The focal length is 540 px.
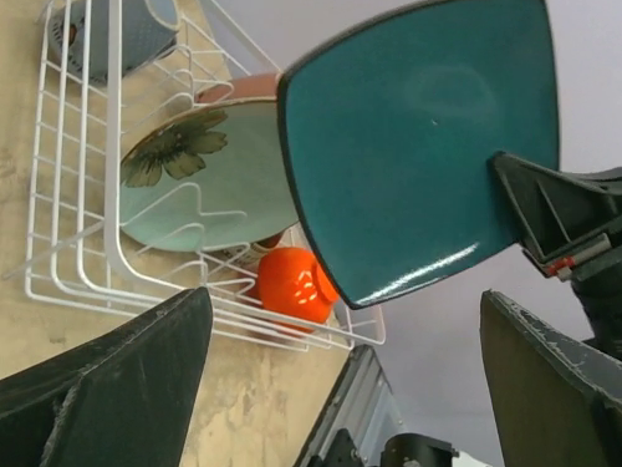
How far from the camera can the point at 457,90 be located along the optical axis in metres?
0.32

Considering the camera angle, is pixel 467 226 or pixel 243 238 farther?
pixel 243 238

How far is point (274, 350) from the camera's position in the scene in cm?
63.9

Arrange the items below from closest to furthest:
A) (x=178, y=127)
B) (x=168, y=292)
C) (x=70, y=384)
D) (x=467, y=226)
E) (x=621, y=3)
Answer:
(x=70, y=384) → (x=467, y=226) → (x=178, y=127) → (x=168, y=292) → (x=621, y=3)

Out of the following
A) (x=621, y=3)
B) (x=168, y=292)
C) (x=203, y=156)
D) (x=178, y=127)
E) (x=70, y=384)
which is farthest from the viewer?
(x=621, y=3)

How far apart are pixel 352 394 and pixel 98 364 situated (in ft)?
2.33

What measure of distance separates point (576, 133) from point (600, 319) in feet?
1.25

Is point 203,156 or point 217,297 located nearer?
point 203,156

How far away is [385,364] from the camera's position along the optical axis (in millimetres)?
888

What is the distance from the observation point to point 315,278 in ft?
1.98

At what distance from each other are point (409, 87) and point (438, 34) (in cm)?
3.4

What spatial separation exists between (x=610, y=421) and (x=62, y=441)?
7.6 cm

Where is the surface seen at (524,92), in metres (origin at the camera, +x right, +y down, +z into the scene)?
(0.139, -0.091, 0.332)

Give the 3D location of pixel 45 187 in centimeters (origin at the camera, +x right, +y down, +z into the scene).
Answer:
(-19.9, -3.5, 42.8)

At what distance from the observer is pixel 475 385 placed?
84.6 centimetres

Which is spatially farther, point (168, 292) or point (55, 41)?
point (168, 292)

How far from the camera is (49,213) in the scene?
424 mm

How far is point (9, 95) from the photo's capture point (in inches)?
16.79

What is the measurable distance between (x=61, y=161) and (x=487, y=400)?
0.70 m

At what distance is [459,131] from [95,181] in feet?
1.01

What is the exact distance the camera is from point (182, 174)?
43.9 centimetres

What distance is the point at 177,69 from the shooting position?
2.086ft

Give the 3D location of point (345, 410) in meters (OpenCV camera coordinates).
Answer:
(0.049, 0.239, 0.737)
